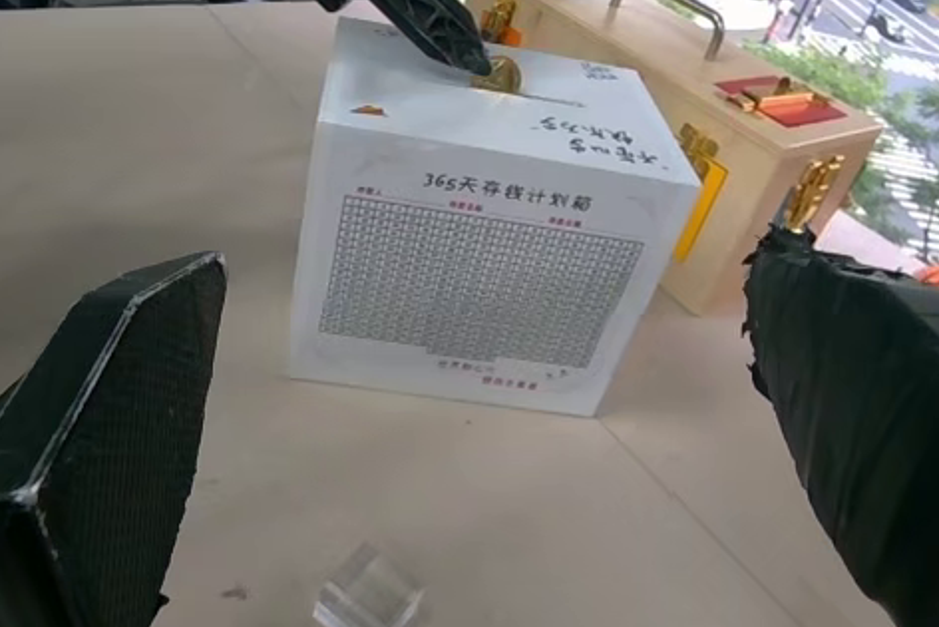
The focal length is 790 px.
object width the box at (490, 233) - 0.163 m
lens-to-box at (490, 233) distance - 0.349 m
